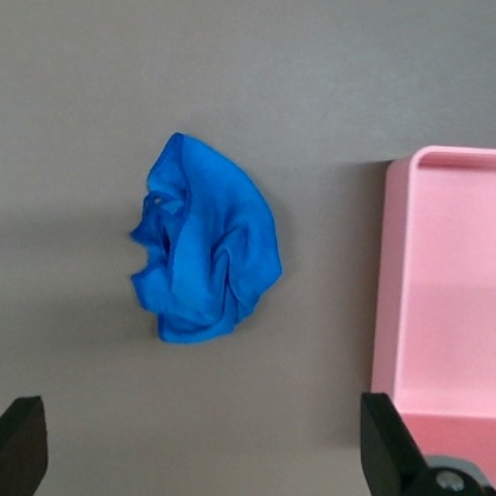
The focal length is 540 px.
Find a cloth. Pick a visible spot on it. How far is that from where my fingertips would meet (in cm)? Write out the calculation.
Where the fingertips would meet: at (203, 404), depth ≈ 16.4 cm
Cloth: at (205, 230), depth ≈ 43.2 cm
Forward = object depth - fingertip depth = 43.2 - 16.4 = 26.8 cm
Right of the fingertips ≈ -1.6 cm
Down from the fingertips ≈ -4.2 cm
Total distance = √(forward² + right² + down²) = √(26.8² + (-1.6)² + (-4.2)²) = 27.2 cm
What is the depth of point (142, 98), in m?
0.453
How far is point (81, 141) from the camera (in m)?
0.458
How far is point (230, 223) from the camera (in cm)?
44.1
